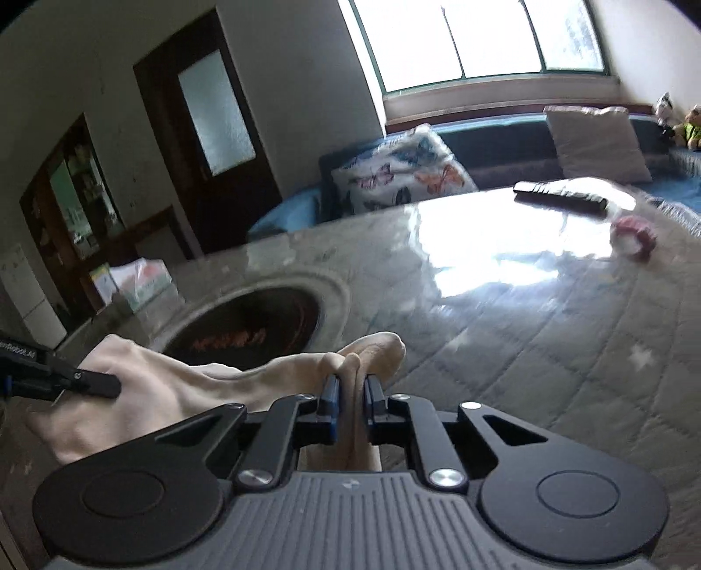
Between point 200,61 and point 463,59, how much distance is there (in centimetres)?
206.2

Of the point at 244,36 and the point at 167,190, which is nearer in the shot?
the point at 244,36

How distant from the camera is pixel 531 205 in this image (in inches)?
16.51

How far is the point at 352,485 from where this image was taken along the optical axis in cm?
5.3

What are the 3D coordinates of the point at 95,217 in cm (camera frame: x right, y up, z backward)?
(-261.7, 89.0, -252.4)

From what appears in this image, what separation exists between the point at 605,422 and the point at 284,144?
2.137m

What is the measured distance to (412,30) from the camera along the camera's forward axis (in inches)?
72.24

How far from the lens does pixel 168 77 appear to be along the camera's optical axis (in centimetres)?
186.7

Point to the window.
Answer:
(477, 39)

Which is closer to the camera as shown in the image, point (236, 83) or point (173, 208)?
point (236, 83)

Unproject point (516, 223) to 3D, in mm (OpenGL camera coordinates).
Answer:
(219, 105, -380)

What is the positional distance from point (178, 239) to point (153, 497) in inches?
110.34

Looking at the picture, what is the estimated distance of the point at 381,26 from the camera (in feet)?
6.099

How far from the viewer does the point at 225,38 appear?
58.52 inches

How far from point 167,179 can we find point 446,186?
6.800ft

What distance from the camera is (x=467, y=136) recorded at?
59.83 inches

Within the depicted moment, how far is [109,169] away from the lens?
7.072 ft

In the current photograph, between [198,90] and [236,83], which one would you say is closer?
[236,83]
